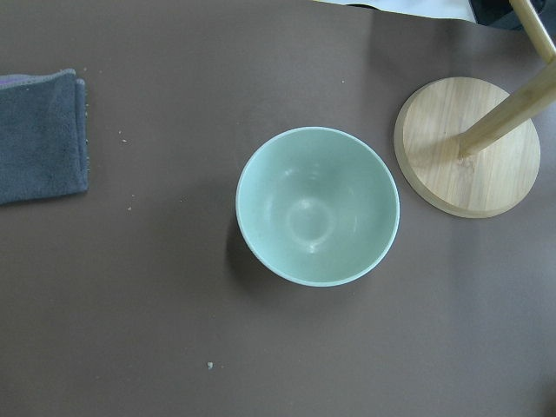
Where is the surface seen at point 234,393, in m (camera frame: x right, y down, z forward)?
(-0.037, 0.156, 0.337)

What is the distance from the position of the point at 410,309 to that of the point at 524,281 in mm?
117

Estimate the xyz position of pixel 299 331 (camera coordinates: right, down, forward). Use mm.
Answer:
(18, 110, 354)

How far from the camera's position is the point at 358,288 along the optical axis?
368 millimetres

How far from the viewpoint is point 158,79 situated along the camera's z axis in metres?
0.403

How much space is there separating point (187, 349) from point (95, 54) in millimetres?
302

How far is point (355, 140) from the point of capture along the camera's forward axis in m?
0.341

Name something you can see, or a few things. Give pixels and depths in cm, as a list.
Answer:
- green bowl (318,204): 37.1 cm

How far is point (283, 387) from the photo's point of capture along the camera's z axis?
34.2 centimetres

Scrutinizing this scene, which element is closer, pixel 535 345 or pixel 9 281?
pixel 9 281

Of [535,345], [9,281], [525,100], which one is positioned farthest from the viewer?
[535,345]

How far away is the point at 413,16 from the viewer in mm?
446

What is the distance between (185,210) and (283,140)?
0.373 ft

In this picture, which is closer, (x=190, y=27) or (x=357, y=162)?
(x=357, y=162)

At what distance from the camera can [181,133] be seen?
0.391m

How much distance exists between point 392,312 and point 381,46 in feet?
0.912

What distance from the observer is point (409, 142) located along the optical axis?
0.395 meters

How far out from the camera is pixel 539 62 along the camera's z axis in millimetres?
444
